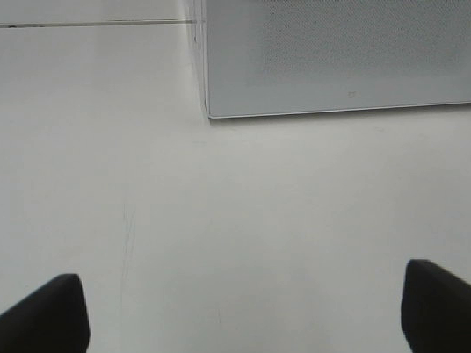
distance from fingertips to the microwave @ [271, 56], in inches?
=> 15.3 in
